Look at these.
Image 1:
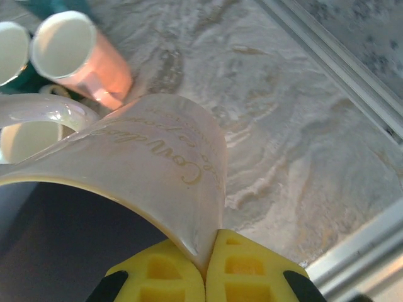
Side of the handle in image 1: left.
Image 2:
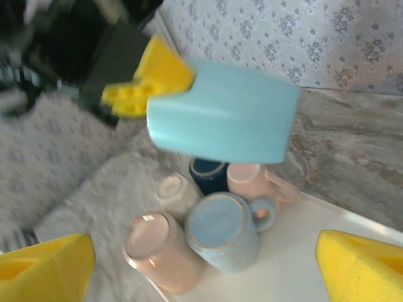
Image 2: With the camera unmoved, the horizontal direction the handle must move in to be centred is left.
